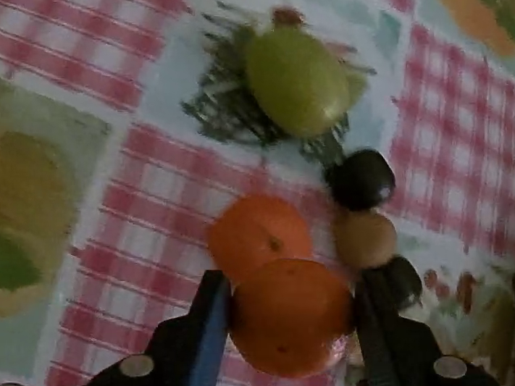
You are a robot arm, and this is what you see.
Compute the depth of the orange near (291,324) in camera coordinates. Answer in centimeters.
Around 10.6 cm.
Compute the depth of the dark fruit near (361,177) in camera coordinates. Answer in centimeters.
Around 19.2 cm.
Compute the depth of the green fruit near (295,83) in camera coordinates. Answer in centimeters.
Around 17.8 cm.
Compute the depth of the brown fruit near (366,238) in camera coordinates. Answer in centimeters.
Around 18.5 cm.
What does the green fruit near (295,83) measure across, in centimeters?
Around 5.1 cm.
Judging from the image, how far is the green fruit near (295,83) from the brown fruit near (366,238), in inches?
Around 2.8 in.
